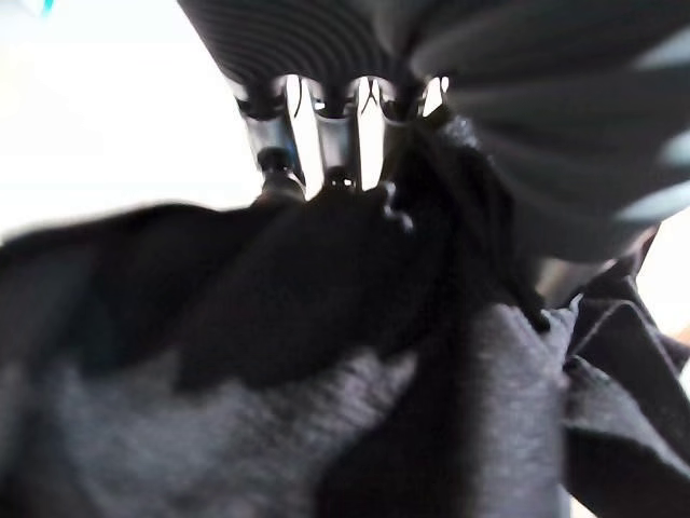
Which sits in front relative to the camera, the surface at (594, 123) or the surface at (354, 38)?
the surface at (594, 123)
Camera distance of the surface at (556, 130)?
5 cm
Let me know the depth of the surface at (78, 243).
7 cm
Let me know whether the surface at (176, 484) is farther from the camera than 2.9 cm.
yes
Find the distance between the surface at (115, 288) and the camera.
7 cm
